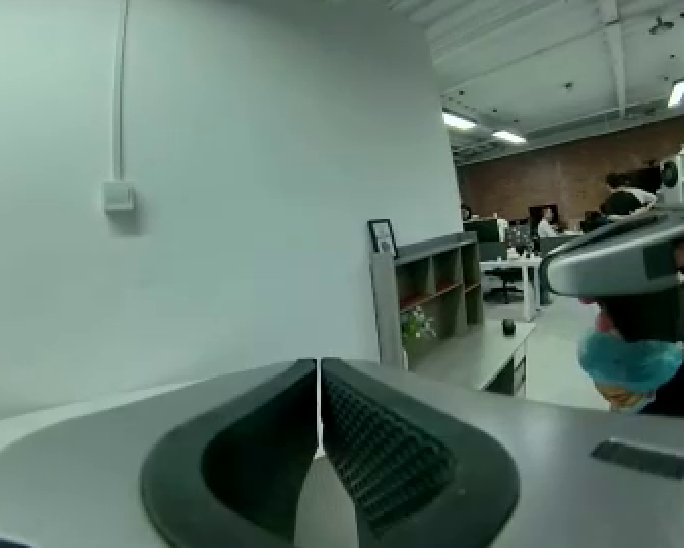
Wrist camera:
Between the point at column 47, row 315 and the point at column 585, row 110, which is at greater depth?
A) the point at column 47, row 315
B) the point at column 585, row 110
B
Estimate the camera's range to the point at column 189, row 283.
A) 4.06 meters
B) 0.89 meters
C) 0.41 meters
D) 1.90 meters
B
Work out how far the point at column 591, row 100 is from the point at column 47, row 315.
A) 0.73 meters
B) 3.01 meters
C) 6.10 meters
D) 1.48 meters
C
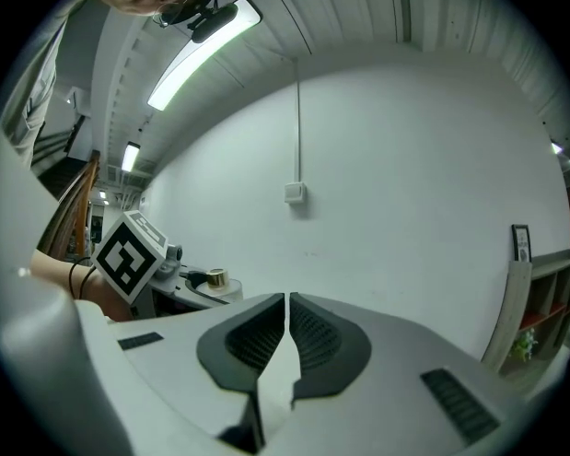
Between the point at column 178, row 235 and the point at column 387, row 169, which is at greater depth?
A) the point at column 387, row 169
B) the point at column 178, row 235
B
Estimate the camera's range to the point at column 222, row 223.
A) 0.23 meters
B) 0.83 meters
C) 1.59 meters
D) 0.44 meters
B
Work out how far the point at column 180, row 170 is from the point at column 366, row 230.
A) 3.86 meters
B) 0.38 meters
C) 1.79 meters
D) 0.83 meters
C
